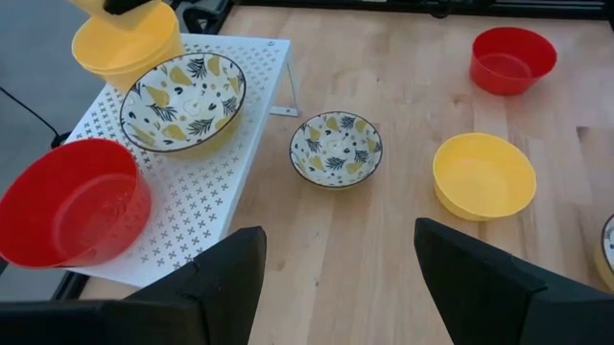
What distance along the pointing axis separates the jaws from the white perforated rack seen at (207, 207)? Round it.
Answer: 16 centimeters
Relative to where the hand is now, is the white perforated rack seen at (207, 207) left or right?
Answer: Left
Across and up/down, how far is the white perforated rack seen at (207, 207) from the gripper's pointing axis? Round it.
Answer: Left 11 centimeters and down 7 centimeters
